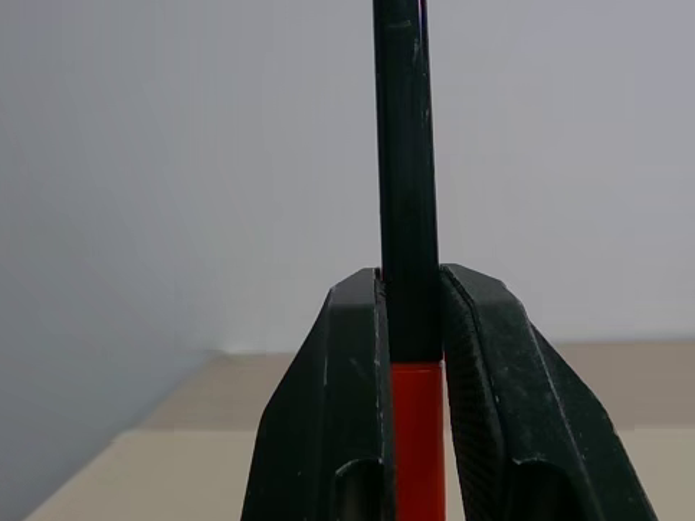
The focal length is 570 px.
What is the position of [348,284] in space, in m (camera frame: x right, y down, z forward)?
(0.000, 0.004, 0.095)

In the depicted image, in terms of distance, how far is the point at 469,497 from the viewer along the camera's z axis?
6.9cm

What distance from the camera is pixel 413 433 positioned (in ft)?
0.323

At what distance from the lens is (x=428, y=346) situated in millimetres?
96

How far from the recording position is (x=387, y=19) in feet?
0.314

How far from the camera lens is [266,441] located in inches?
2.54

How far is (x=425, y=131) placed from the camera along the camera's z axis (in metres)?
0.097

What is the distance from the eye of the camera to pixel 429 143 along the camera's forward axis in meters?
0.097

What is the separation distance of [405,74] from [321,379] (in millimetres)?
55

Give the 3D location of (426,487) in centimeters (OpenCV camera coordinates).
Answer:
(1.4, 4.0, 10.0)

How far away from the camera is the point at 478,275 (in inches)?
3.59

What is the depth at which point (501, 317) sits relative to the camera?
7.6 cm

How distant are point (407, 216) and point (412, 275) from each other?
0.010 meters

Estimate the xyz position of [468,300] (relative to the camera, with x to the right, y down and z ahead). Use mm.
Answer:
(17, 6, 81)
